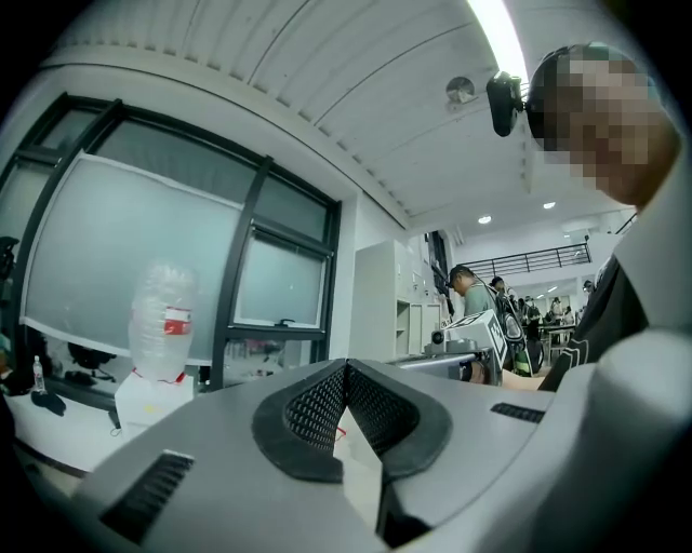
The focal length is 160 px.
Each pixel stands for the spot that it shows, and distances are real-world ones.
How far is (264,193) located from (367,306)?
136.2 centimetres

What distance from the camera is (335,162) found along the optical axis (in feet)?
4.727

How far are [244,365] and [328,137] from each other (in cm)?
225.6

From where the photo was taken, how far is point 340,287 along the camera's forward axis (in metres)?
1.517

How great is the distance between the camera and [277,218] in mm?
1397

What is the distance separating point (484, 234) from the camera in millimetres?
4957

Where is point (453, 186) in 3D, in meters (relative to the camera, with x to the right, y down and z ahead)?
(1.383, -1.157, 1.685)

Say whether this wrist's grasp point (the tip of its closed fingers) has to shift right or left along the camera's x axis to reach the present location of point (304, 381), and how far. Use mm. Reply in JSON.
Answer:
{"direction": "left", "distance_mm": 29}

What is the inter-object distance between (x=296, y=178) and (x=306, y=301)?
1.283m

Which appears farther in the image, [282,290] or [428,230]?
[428,230]

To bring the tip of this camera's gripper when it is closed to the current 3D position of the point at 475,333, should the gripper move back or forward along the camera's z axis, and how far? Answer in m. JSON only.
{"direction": "forward", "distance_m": 0.052}

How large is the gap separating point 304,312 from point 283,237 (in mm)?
693

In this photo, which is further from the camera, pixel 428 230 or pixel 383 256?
pixel 428 230

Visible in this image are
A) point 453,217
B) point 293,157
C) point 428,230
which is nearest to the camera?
point 293,157

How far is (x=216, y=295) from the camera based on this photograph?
37.21 inches

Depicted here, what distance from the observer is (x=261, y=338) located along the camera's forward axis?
3.568 ft

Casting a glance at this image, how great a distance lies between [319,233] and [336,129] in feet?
3.584

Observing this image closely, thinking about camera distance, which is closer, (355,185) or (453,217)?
(355,185)

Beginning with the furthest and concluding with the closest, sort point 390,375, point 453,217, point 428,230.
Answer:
1. point 428,230
2. point 453,217
3. point 390,375

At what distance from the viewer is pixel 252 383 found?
0.225ft

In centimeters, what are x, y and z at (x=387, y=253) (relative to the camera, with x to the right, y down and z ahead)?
(33.8, -18.7, 124.8)

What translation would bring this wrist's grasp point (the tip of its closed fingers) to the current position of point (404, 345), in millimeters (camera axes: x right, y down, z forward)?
(446, 462, 1024)

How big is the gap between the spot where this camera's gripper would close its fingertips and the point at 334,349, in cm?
140.1

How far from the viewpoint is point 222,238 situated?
1.011m

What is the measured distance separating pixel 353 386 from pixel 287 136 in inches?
68.72

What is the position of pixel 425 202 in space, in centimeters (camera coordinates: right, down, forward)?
(116.6, -108.0, 209.0)

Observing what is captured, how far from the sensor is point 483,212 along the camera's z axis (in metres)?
1.690
